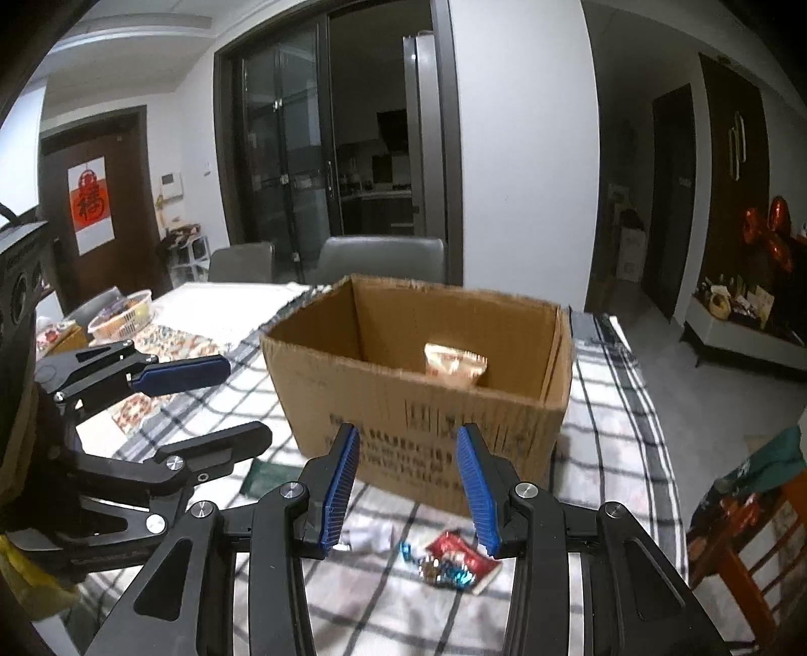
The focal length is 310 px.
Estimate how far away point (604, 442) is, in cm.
29.5
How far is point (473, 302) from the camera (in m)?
0.295
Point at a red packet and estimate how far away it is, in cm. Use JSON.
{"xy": [462, 553], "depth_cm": 20.2}
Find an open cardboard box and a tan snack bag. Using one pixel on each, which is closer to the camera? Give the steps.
Open cardboard box: pixel (429, 419), depth: about 19.0 cm
Tan snack bag: pixel (454, 366), depth: about 32.3 cm
Compare the depths: 19.0 < 32.3
Closer: open cardboard box
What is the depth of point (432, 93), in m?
1.105
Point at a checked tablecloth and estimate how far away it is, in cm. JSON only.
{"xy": [600, 454], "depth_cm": 28.3}
